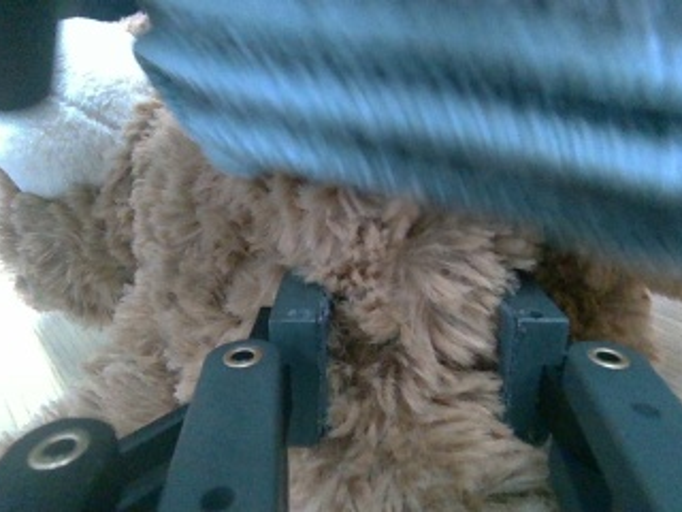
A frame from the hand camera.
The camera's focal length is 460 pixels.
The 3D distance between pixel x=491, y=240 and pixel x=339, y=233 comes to 2.7 cm.
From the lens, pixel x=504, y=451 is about 7.3 cm away.
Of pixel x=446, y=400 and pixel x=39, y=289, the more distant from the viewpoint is pixel x=39, y=289.
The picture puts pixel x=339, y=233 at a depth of 8.2 cm.
